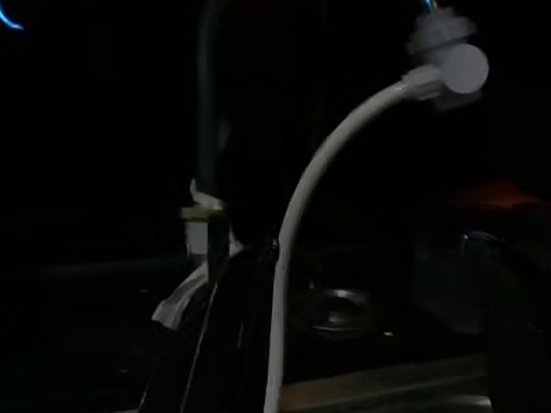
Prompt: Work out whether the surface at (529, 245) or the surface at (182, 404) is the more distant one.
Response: the surface at (529, 245)

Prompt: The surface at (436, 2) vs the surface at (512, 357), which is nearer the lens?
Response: the surface at (512, 357)

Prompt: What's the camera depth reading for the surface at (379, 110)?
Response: 31.1 centimetres

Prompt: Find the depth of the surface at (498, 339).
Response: 8.8 centimetres

